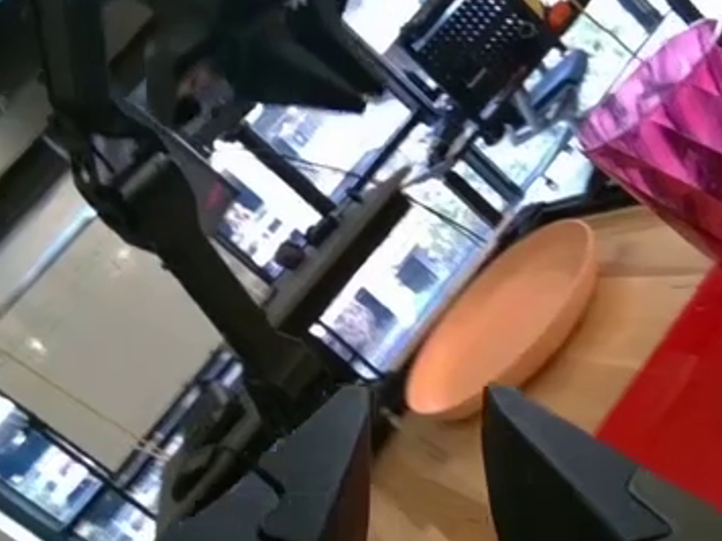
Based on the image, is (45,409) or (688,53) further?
(45,409)

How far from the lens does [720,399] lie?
374 millimetres

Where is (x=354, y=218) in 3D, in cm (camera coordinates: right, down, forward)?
(-1.1, -10.0, 129.0)

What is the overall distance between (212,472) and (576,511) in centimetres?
108.4

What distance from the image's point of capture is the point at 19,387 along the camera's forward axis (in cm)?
318.5

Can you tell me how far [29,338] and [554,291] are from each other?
10.226ft

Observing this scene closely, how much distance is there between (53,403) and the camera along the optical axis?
3.22 metres

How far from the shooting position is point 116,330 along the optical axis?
3.27 metres

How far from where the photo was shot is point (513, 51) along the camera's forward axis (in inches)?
95.63

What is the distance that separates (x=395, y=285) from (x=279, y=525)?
3280 millimetres

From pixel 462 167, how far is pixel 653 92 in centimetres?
270.3

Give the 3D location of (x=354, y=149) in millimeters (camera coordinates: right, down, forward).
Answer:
(-30, -627, 3463)

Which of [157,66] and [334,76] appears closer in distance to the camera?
[157,66]

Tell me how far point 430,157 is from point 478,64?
492 mm

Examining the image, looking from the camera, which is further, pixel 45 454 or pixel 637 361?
pixel 45 454

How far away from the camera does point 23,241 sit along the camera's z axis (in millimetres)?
3265

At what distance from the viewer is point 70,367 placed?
3226 mm

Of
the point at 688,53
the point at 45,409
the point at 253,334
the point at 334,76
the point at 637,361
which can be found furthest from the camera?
the point at 45,409

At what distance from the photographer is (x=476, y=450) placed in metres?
0.57

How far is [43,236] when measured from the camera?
10.772ft

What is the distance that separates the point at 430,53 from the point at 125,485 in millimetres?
2515

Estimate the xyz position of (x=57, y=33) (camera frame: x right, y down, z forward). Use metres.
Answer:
(-0.221, -0.173, 0.488)

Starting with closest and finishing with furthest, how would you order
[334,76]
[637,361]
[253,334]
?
[334,76] → [637,361] → [253,334]
